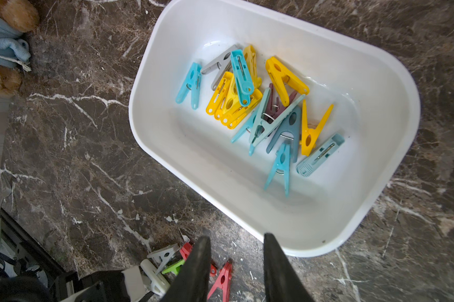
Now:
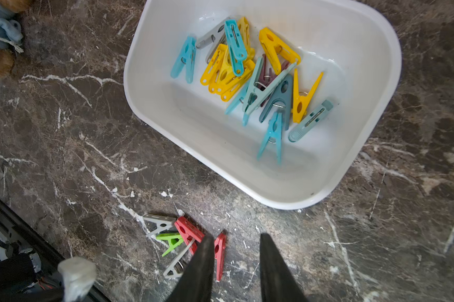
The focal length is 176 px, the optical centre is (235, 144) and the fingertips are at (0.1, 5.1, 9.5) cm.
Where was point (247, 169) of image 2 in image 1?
[253, 199]
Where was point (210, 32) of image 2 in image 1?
[216, 60]
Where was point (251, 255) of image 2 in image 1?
[258, 287]
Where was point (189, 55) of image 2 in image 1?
[194, 81]
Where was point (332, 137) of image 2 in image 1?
[344, 173]
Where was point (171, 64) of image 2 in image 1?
[176, 90]
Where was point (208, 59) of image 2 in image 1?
[213, 86]
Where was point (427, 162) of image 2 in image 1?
[444, 202]
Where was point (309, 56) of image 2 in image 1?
[319, 86]
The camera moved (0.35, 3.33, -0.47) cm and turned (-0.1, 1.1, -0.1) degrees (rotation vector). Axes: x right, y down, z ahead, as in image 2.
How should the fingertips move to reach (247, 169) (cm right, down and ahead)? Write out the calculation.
Match in image 1: (253, 199)
Lens distortion: small
Without the rotation = (253, 199) rotated by (0.1, -1.1, 0.1) degrees = (249, 199)
Shift in y = 199 − 169 = 30 px
Pixels from centre = 199 − 144 = 55 px
Depth = (focal length × move down − pixels from centre × move ahead) ÷ shift = (176 × 3.33 − 55 × (-0.47)) ÷ 30 = (586.08 − (-25.85)) ÷ 30 = 611.93 ÷ 30 = 20.4 cm
Right of the camera ≈ 1.4 cm
Down from the camera ≈ 2.6 cm
Offset = (right, down, depth) − fingertips = (1.4, 2.6, 20.4) − (0.1, 5.1, 9.5) = (1.3, -2.5, 10.9) cm
If I closed now, would that point be between the fingertips? no
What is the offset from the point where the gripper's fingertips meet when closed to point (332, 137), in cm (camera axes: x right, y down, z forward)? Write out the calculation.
Match in image 1: (344, 173)
Lens distortion: small, but non-square pixels can throw off triangulation
Depth ≈ 18.8 cm
Right of the camera = (x − centre x) × depth ÷ focal length = (332 − 235) × 18.8 ÷ 176 = 10.4 cm
Down from the camera = (y − centre y) × depth ÷ focal length = (137 − 144) × 18.8 ÷ 176 = -0.7 cm
Offset = (right, down, depth) − fingertips = (10.4, -0.7, 18.8) − (0.1, 5.1, 9.5) = (10.3, -5.8, 9.3) cm
If I closed now, would that point be between the fingertips? no
